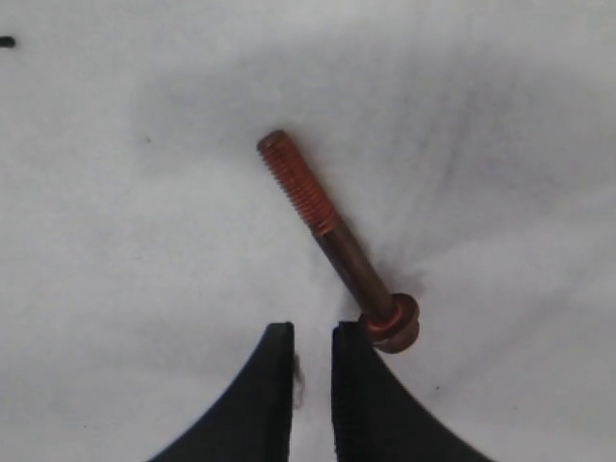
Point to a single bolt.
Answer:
(337, 242)

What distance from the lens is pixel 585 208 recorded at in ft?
0.498

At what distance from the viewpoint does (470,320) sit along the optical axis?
6.61 inches

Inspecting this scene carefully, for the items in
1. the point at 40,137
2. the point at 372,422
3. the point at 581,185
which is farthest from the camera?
the point at 581,185

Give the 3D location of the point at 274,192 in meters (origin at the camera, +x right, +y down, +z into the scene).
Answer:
(-0.012, -0.005, 0.139)

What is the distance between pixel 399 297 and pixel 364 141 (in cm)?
5.5

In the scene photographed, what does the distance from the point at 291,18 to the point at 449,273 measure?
0.094m

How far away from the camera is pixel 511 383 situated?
0.606 ft

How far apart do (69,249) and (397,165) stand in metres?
0.100

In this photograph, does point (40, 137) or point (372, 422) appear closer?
point (372, 422)

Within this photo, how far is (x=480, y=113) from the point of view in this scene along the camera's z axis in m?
0.134

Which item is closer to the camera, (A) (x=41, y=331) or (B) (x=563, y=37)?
(B) (x=563, y=37)

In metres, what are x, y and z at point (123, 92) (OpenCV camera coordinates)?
(-0.049, -0.030, 0.122)

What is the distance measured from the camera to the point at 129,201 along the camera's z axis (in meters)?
0.136

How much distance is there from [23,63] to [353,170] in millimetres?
89

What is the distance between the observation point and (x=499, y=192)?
5.75 inches

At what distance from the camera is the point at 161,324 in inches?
6.17

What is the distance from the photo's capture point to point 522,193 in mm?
147
